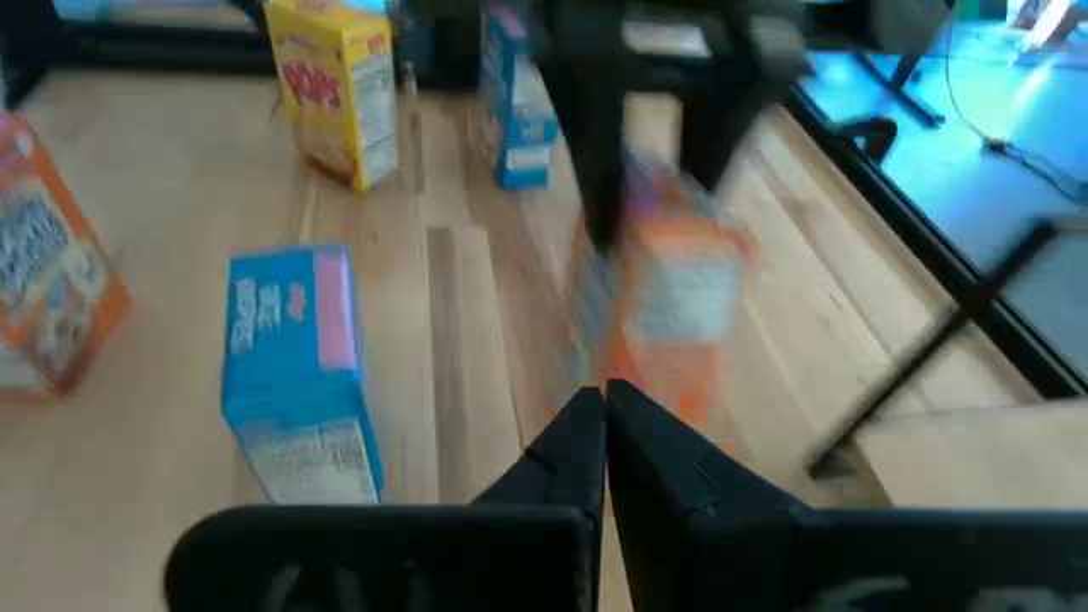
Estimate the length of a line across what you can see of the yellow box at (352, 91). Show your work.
Real size ≈ 8.5 cm
Edges: (282, 97), (394, 89)
Size in the image = √((394 - 282)² + (97 - 89)²) = 112 px
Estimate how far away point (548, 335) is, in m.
0.357
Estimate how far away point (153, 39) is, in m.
0.510
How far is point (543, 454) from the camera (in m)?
0.072
